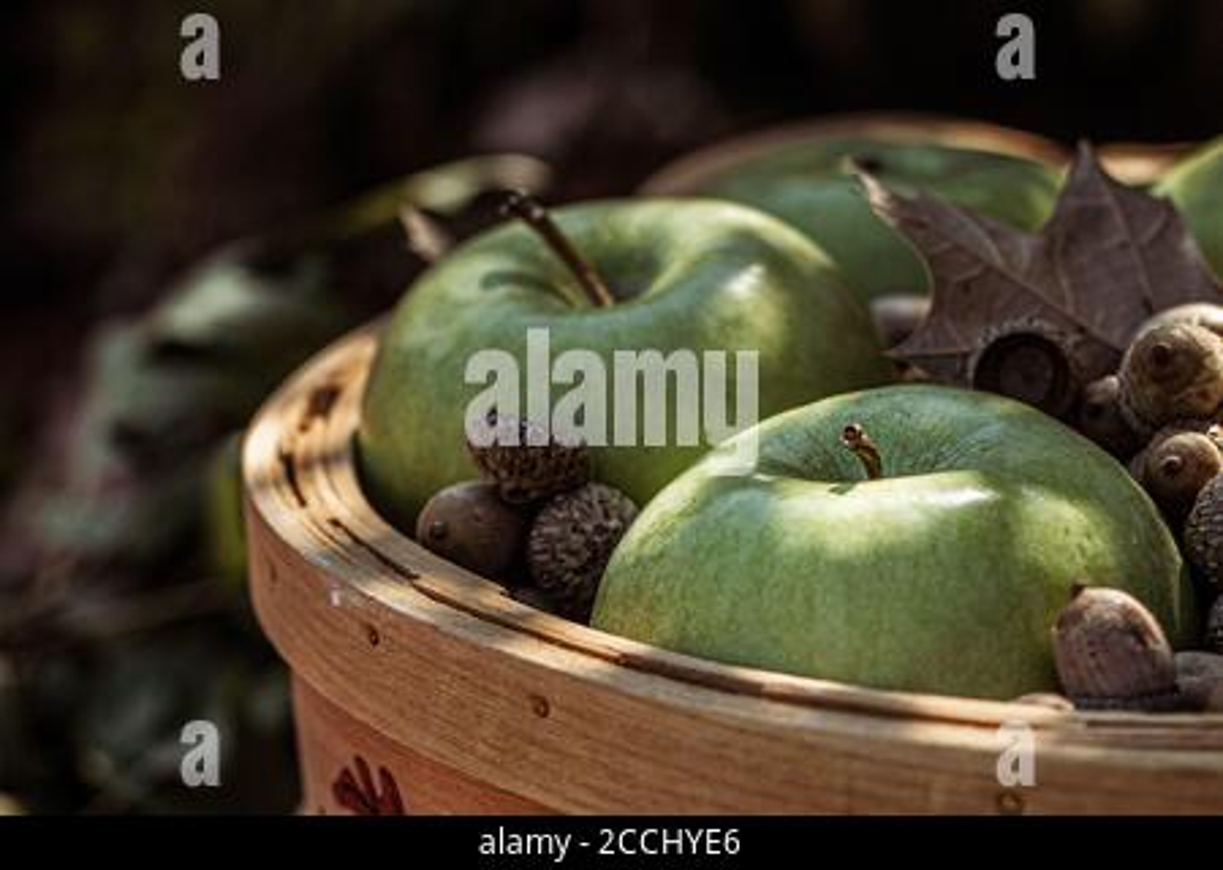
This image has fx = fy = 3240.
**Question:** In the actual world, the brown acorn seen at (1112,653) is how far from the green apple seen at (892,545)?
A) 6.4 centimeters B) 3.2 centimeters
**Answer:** B

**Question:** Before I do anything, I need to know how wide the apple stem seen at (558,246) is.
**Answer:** 0.3 centimeters

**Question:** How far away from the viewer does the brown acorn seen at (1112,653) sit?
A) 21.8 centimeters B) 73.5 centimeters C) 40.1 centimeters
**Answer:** C

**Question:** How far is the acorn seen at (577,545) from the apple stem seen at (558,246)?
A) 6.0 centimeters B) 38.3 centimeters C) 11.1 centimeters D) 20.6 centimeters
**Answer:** A

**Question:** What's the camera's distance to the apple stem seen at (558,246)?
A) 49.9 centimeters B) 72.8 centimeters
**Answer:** A

